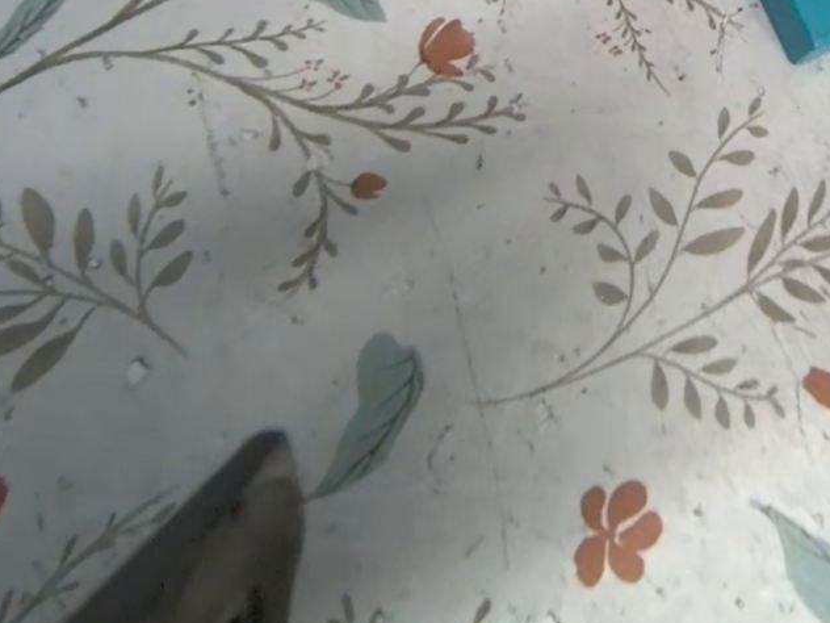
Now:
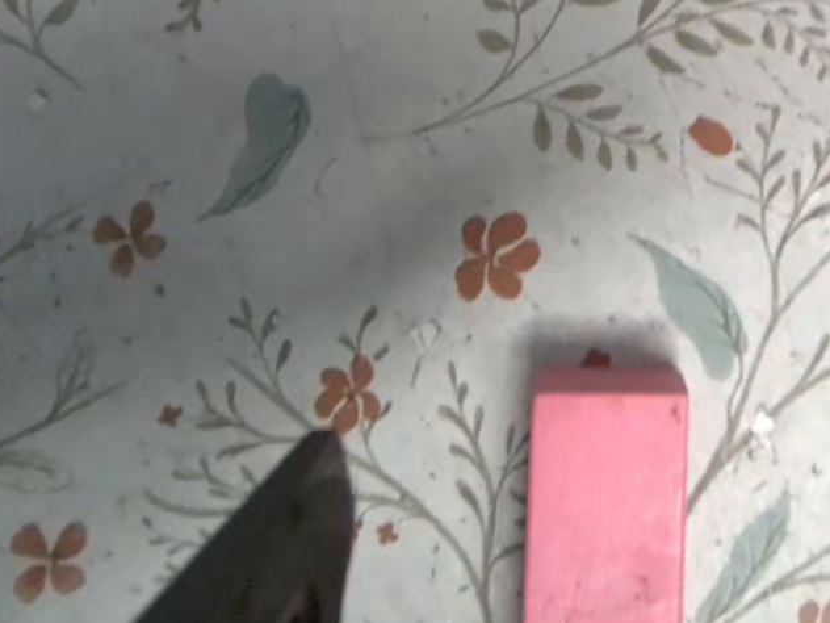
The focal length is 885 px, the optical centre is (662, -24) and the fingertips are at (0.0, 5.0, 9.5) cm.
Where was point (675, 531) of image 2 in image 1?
out of view
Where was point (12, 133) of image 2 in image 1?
[105, 408]
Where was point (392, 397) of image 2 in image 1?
out of view
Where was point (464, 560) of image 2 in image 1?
out of view
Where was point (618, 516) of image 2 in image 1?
out of view
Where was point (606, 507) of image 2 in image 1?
out of view
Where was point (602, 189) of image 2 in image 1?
[721, 451]
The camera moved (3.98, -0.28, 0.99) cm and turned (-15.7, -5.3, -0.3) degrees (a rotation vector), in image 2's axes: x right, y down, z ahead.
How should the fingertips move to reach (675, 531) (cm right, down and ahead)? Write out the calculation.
Match in image 1: out of view, so can't triangulate
Depth by eye ≈ 15.9 cm
Right of the camera ≈ 0.2 cm
Down from the camera ≈ 9.3 cm
Offset = (right, down, depth) − fingertips = (0.2, 9.3, 15.9) − (0.0, 5.0, 9.5) = (0.2, 4.3, 6.4) cm
Would the fingertips close on that exact spot? no
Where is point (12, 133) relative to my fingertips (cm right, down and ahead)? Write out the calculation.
Match in image 1: (105, 408)
Lens distortion: small
With the camera's turn undone = (105, 408) rotated by (15.7, 5.3, 0.3) degrees = (252, 122)
Shift in x = 252 − 12 = 240 px
Pixels from centre = 252 − 662 = -410 px
Depth = (focal length × move right − pixels from centre × move ahead) / shift = (885 × 3.98 − (-410) × 0.99) / 240 = (3522.3 − (-405.9)) / 240 = 3928.2 / 240 = 16.4 cm
Right of the camera ≈ -12.1 cm
Down from the camera ≈ 2.7 cm
Offset = (right, down, depth) − fingertips = (-12.1, 2.7, 16.4) − (0.0, 5.0, 9.5) = (-12.1, -2.3, 6.9) cm
Would the fingertips close on that exact spot? no
